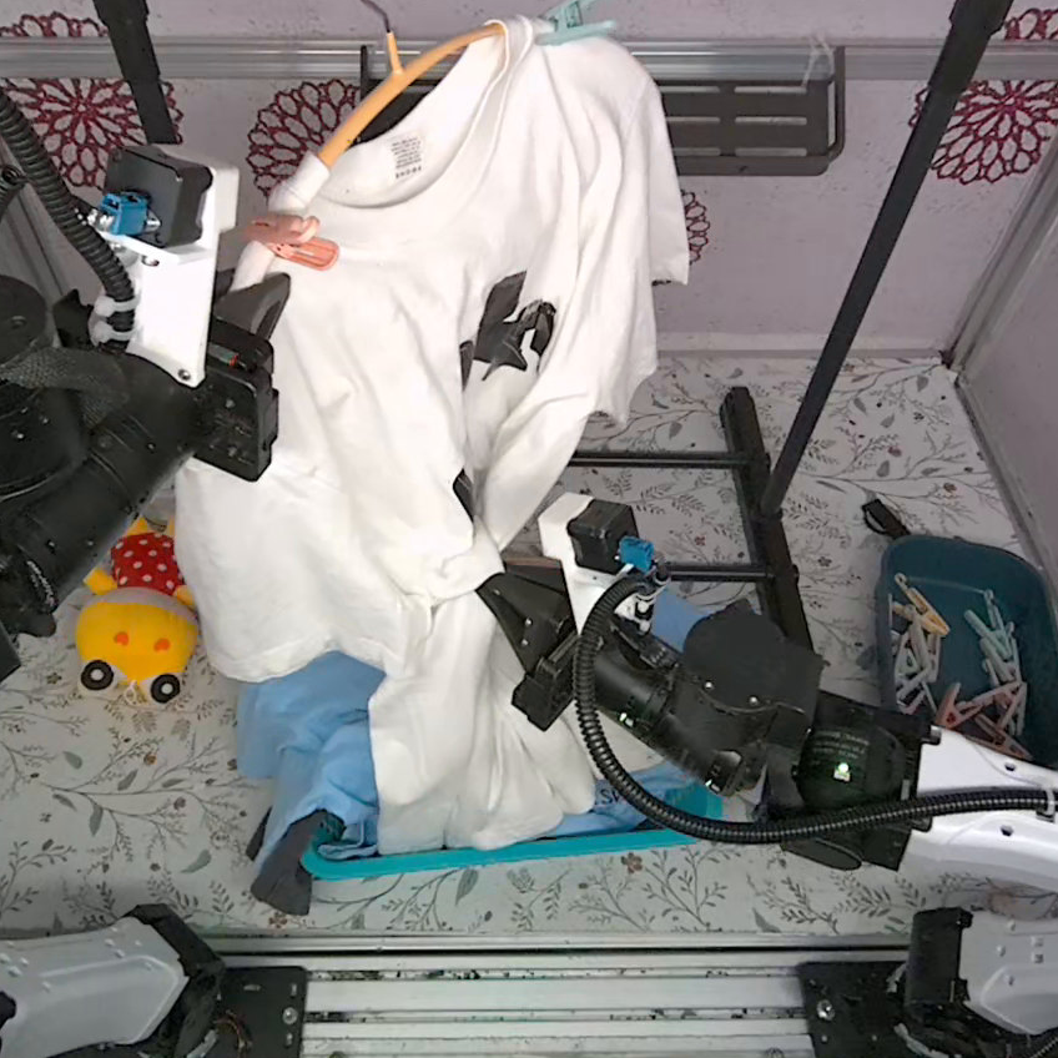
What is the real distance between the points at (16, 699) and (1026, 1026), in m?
0.899
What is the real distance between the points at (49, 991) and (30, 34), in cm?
86.4
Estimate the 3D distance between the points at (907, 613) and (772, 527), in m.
0.161
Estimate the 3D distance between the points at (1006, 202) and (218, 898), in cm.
112.5
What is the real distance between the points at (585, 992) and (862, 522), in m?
0.590
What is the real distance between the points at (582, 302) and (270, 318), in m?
0.261
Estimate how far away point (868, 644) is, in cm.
97.3
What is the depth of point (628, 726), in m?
0.540
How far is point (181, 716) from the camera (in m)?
0.926
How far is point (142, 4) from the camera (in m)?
0.617
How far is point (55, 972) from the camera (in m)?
0.533
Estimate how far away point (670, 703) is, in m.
0.521
